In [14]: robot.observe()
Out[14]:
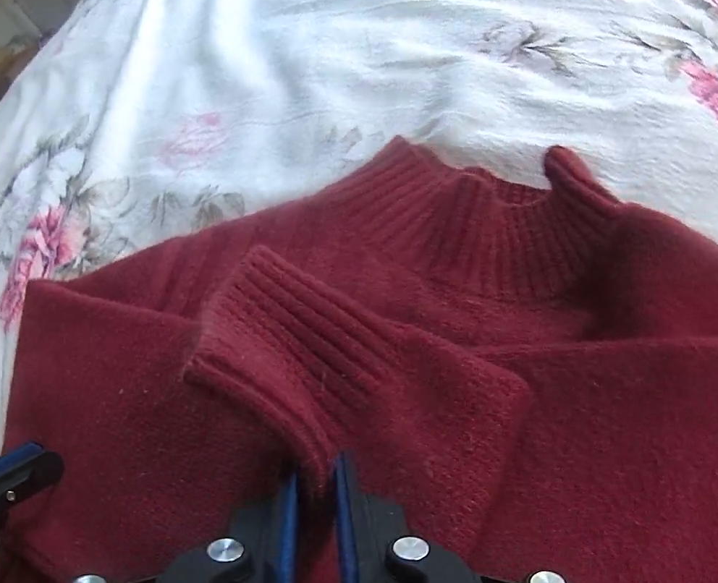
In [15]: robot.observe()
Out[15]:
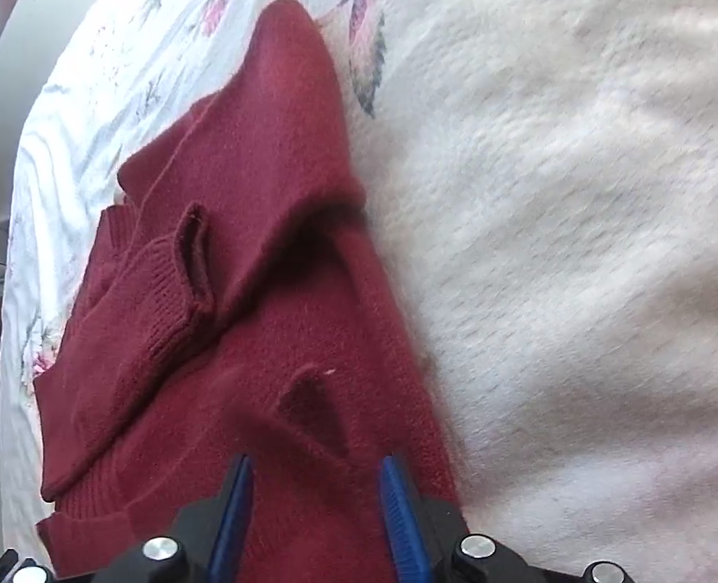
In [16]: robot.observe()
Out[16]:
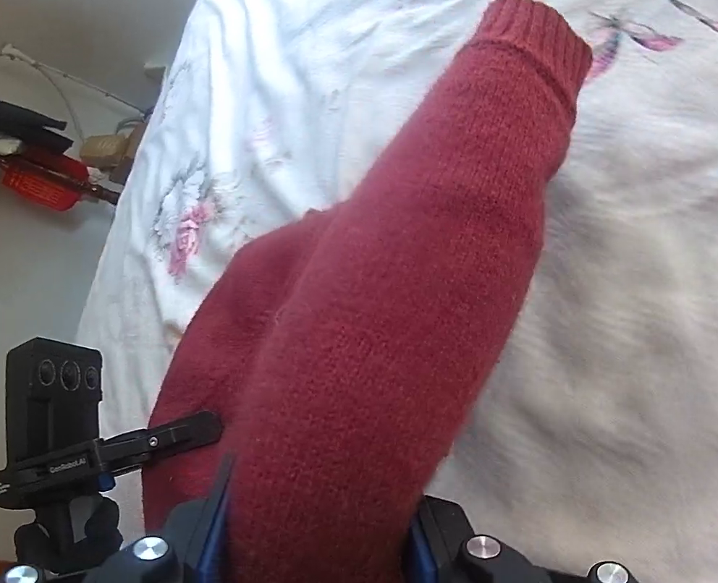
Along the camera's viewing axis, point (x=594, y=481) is 15 cm out.
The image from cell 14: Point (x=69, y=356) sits 22 cm from the camera.
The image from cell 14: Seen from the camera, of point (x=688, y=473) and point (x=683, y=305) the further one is point (x=683, y=305).
